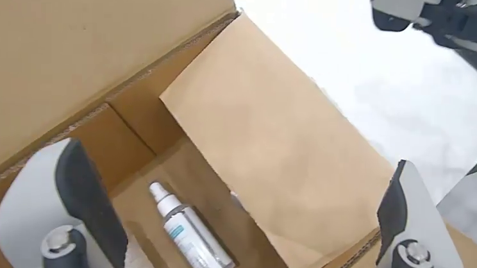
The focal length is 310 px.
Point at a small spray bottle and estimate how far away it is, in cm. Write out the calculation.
Pixel: (190, 239)
Endpoints: (173, 241), (201, 220)
Span in pixels = sqrt((201 - 173)^2 + (241 - 220)^2) = 35 px
True span: about 4.0 cm
Depth = focal length * true span / span in pixels = 310 * 4.0 / 35 = 35.4 cm
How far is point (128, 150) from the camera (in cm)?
36.5
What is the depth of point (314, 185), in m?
0.261
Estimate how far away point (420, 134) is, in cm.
42.8
